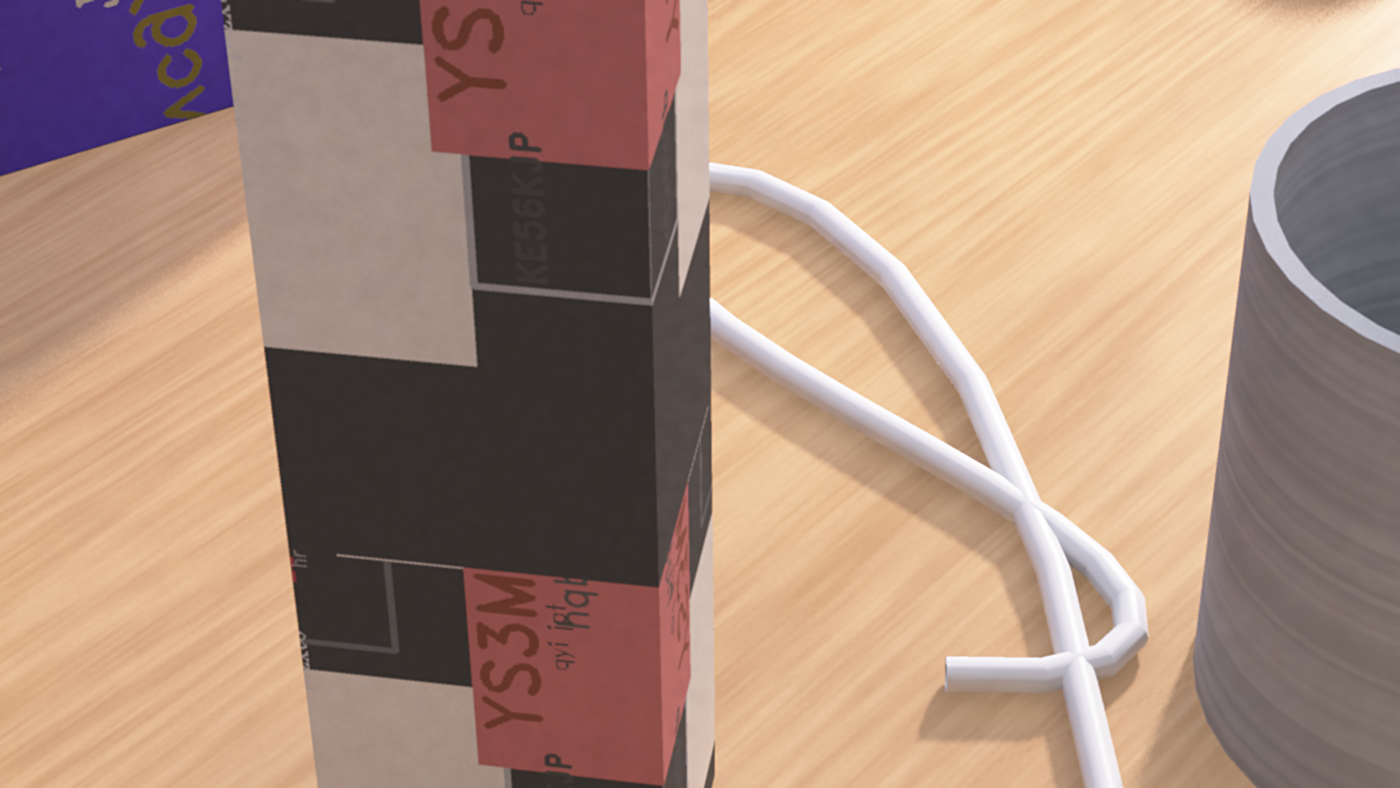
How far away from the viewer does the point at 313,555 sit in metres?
0.354

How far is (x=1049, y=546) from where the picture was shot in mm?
450

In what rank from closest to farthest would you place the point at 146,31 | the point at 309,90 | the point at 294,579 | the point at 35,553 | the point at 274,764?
1. the point at 309,90
2. the point at 294,579
3. the point at 274,764
4. the point at 35,553
5. the point at 146,31

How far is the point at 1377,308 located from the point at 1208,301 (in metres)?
0.076

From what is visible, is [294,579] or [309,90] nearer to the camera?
[309,90]

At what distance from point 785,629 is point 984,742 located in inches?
1.44

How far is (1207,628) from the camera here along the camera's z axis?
42.2cm

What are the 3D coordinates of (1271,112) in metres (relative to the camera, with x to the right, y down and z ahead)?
(0.106, -0.052, 0.555)

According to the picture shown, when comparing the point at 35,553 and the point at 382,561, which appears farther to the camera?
the point at 35,553

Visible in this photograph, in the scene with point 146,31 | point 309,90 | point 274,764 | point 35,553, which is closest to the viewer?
point 309,90

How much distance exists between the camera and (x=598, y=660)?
35.7cm

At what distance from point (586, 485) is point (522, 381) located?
0.051 ft

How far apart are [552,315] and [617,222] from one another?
1.5 centimetres

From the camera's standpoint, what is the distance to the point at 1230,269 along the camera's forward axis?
515mm

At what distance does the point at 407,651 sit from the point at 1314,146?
14.2cm

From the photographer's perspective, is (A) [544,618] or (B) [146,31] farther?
(B) [146,31]

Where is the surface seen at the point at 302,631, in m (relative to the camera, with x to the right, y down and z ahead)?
(-0.048, 0.029, 0.362)

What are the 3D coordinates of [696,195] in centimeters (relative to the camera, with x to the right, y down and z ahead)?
(0.0, -2.3, 34.9)

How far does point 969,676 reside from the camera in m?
0.429

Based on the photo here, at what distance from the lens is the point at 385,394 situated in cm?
33.7

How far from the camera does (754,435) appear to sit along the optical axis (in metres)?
0.480

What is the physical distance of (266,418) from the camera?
48.5cm

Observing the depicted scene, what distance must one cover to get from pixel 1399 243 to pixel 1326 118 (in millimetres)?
32
